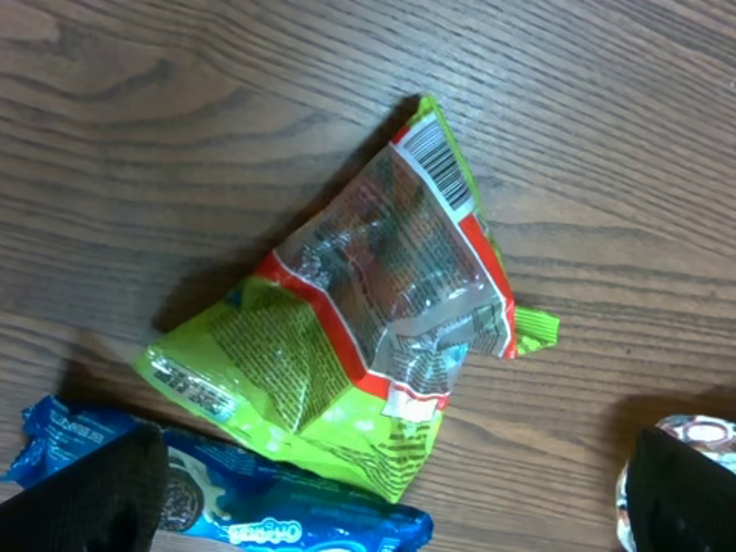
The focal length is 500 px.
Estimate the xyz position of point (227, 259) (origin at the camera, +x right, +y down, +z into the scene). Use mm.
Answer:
(-61, -7, 222)

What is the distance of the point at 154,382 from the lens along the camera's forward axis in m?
0.214

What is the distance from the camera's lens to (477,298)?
0.188m

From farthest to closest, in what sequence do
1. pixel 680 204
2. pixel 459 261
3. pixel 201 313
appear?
1. pixel 680 204
2. pixel 201 313
3. pixel 459 261

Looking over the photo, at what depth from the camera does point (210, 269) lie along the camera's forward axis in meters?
0.222

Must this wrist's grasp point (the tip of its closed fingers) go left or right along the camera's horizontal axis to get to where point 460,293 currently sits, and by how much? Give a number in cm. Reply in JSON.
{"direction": "right", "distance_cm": 3.1}

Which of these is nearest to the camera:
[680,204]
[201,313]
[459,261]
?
[459,261]

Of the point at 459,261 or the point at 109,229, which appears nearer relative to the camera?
the point at 459,261

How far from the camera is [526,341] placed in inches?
8.49

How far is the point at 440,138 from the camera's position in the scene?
18.9 centimetres

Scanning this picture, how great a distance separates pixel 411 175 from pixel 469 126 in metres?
0.051

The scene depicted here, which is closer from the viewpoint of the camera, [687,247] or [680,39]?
[680,39]

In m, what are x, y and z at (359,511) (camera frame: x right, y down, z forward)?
(-0.004, 0.115, 0.242)

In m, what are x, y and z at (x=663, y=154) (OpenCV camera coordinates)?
(0.140, -0.058, 0.229)

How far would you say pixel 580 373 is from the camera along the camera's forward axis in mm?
263

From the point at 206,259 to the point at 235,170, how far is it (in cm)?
4.1

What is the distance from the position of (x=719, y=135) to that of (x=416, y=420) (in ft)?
0.653

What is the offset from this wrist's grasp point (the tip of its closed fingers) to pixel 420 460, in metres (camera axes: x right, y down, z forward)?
(0.022, 0.054, 0.141)

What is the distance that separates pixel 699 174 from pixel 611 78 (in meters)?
0.069

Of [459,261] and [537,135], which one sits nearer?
[459,261]

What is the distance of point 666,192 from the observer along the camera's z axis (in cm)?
23.6

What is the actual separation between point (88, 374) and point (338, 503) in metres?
0.131

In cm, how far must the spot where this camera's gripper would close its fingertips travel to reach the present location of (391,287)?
9.7

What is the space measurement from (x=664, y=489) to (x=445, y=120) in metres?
0.162

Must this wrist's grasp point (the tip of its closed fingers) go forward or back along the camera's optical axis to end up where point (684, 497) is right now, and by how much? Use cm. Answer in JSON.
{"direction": "back", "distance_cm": 2.5}

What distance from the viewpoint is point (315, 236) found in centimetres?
20.1

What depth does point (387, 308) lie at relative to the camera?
0.615 ft
